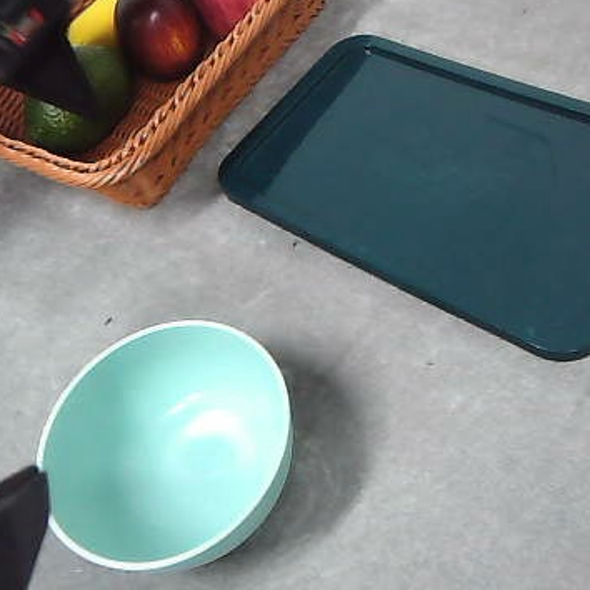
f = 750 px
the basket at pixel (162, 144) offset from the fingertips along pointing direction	13.9 inches.
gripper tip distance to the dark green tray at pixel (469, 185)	13.8 inches.
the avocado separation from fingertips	17.3 inches.
